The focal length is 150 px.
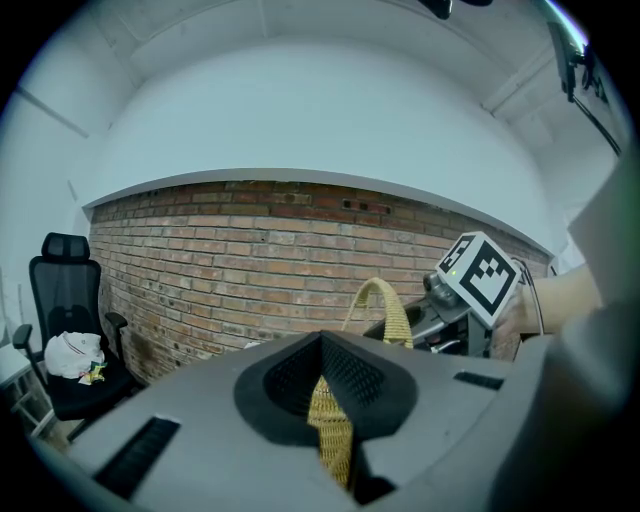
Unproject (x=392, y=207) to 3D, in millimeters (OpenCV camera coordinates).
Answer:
(338, -231, 640)

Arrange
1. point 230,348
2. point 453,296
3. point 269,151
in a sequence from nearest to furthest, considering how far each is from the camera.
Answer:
point 453,296 → point 269,151 → point 230,348

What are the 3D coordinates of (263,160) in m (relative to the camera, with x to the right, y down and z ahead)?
(-0.199, -0.348, 0.470)

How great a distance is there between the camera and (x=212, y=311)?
56.8cm

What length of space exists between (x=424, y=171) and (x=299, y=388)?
765 millimetres

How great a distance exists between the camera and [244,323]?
57.5 centimetres

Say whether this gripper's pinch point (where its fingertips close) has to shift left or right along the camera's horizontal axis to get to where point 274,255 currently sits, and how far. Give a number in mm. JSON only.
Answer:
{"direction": "left", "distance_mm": 189}

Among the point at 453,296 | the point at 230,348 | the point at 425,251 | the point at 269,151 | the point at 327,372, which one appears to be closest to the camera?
the point at 327,372

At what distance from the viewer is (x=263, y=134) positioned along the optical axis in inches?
18.64

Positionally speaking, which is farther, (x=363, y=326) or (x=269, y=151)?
(x=363, y=326)

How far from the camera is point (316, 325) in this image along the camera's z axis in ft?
1.948

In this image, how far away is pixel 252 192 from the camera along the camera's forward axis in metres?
0.605

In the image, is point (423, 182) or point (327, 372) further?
point (423, 182)

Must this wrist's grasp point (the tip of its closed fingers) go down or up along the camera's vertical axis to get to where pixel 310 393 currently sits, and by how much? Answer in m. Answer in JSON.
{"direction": "down", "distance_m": 0.044}

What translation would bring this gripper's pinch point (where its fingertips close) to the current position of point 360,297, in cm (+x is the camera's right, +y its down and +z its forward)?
(5.9, 1.2, 12.6)

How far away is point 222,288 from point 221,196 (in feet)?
1.359

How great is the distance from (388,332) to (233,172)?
2.189 ft

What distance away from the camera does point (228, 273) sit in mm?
583

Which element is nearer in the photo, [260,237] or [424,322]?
[424,322]

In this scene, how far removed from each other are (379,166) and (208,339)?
1.034m

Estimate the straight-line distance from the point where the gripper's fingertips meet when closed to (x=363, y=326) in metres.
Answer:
0.582

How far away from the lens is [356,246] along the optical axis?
0.621m

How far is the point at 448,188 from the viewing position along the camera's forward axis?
514 millimetres

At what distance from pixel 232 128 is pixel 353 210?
634 millimetres

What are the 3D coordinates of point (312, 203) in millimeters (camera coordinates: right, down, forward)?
(-28, -229, 618)

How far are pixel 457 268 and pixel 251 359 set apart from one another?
0.587 feet

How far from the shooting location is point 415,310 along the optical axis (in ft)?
0.585
